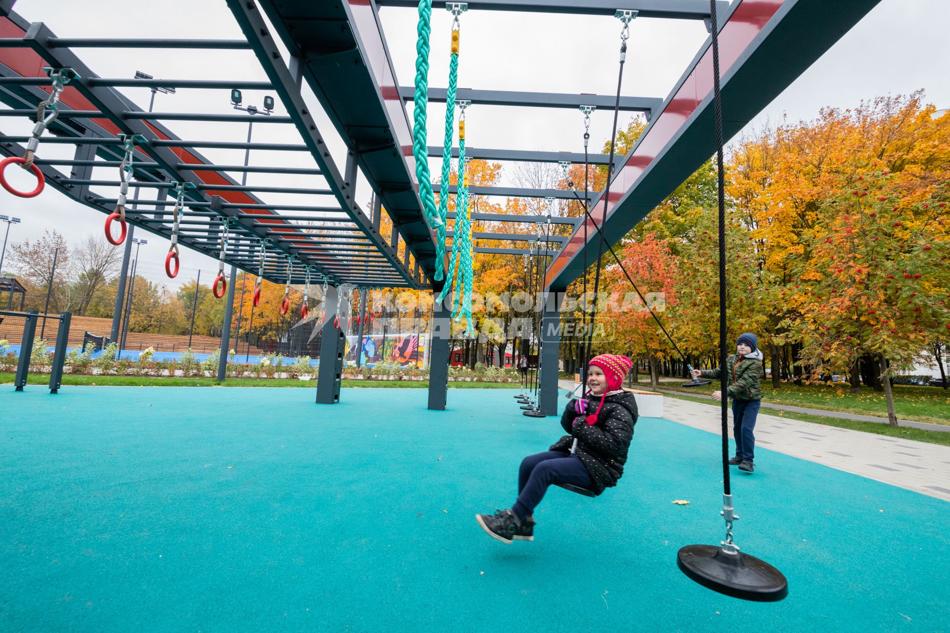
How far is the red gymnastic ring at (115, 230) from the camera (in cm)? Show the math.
Edges: (115, 212), (115, 245)
Actual size ~ 32.5 cm
Size in the image = 245 - 212 = 33 px
Focal length ~ 400 px
Distance from the camera = focal length * actual size / size in the image = 400 * 32.5 / 33 = 393.9 cm
